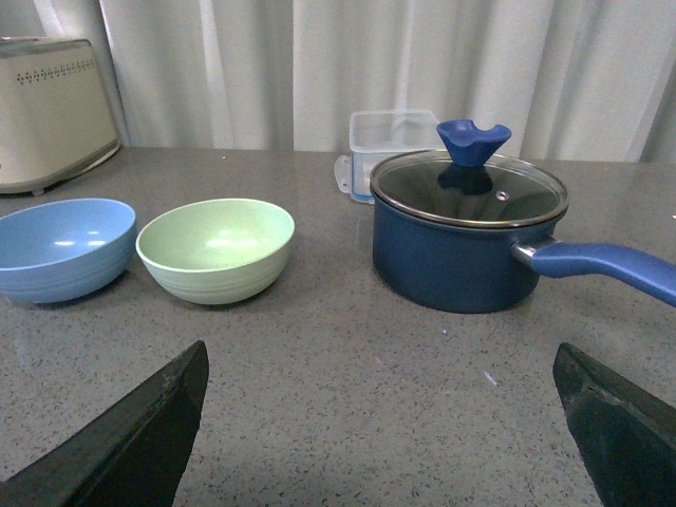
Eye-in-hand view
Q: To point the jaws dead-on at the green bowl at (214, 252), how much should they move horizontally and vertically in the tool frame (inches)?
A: left: 5.2, down: 5.3
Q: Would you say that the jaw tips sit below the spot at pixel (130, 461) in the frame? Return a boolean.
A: false
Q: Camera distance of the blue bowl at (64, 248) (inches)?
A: 16.4
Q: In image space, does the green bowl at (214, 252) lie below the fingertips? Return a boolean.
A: false
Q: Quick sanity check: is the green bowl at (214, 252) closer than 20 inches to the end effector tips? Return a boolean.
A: true
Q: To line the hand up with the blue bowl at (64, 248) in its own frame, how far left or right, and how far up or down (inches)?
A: left: 11.1, down: 5.1
